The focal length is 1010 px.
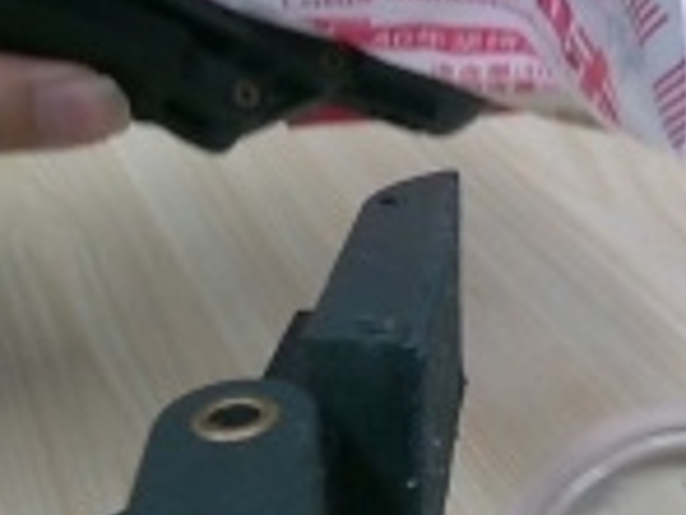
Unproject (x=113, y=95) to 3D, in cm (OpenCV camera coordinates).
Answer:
(-4.3, -3.2, 20.6)

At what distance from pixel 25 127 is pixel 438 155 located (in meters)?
0.18

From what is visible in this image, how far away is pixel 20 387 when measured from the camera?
0.31 m

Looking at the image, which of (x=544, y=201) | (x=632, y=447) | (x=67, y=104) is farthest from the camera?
(x=544, y=201)

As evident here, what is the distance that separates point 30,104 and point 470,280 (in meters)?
0.15

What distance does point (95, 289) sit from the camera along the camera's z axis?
1.092 feet

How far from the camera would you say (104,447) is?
0.29 metres

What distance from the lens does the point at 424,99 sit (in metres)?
0.22

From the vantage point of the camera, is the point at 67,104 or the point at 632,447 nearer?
the point at 632,447

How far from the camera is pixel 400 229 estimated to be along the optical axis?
9.0 cm

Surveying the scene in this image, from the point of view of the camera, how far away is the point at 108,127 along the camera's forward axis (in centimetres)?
20.9

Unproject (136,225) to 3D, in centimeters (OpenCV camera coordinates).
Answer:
(-6.5, -1.1, 35.0)

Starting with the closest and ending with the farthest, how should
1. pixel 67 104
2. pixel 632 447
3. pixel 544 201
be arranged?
pixel 632 447, pixel 67 104, pixel 544 201

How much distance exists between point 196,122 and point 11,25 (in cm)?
3.8

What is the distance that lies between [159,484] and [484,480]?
0.704 feet

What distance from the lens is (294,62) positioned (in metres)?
0.20

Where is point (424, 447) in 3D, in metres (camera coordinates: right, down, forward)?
(0.006, 0.014, 0.076)

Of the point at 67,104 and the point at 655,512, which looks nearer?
the point at 655,512

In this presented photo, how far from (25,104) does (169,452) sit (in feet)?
0.48

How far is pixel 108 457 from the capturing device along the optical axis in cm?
29.1

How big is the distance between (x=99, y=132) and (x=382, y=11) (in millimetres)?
67

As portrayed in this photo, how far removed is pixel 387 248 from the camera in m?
0.09

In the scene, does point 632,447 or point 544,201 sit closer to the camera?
point 632,447
